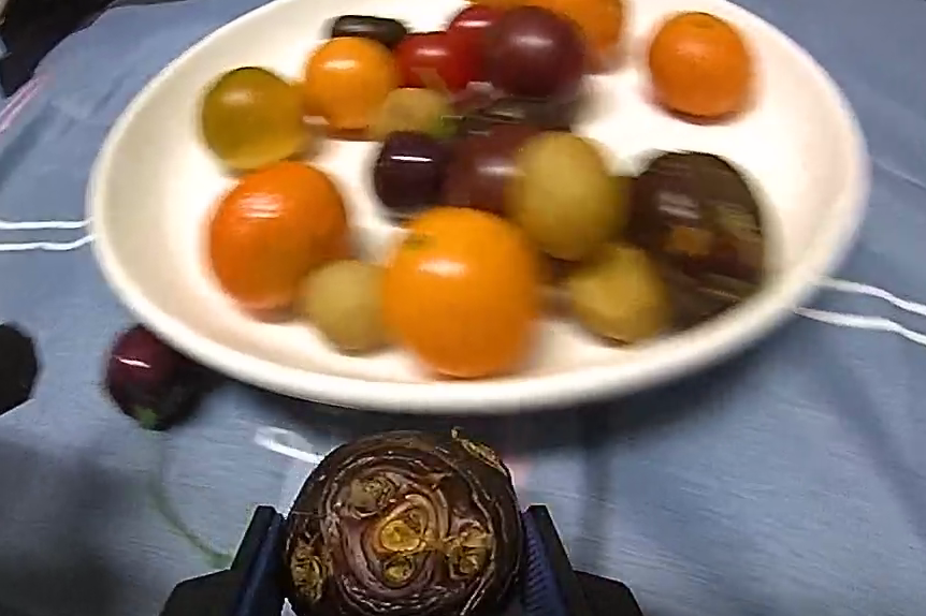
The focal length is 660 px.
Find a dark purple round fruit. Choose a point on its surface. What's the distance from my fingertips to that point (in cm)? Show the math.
Where the fingertips would meet: pixel (408, 539), depth ≈ 12.9 cm
Dark purple round fruit: pixel (405, 560), depth ≈ 10.5 cm
Forward = object depth − fingertip depth = 10.5 − 12.9 = -2.4 cm
Right of the fingertips ≈ -0.1 cm
Down from the fingertips ≈ -0.3 cm
Total distance = √(forward² + right² + down²) = √((-2.4)² + (-0.1)² + (-0.3)²) = 2.4 cm
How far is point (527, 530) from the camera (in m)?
0.116
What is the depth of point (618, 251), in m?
0.144
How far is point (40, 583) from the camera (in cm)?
15.3
